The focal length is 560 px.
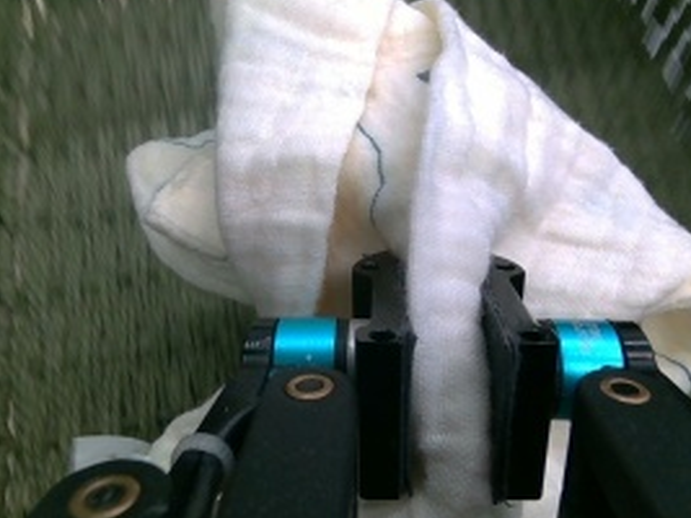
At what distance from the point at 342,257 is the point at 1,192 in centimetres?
13.1

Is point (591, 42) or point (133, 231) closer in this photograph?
point (133, 231)

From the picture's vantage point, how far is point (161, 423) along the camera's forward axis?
162 millimetres

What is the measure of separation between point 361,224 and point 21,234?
0.13 metres

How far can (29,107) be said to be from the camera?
0.21 meters

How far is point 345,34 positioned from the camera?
0.396ft

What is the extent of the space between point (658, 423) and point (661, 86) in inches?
7.93

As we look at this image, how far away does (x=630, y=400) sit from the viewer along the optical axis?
0.216ft

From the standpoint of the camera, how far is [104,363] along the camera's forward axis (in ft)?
0.56

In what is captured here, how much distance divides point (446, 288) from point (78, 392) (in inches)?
4.90

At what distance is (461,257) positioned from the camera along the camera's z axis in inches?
3.73

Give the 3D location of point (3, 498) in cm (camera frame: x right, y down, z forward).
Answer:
(-9.2, 6.5, 15.4)

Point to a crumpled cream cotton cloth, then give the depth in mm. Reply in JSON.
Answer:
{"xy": [451, 180], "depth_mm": 99}

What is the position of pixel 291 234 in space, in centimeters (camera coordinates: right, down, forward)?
(-1.0, -0.5, 11.0)

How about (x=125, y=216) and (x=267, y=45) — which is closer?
(x=267, y=45)

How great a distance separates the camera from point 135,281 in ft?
0.60

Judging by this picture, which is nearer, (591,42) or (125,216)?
(125,216)

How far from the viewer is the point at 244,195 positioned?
0.11m
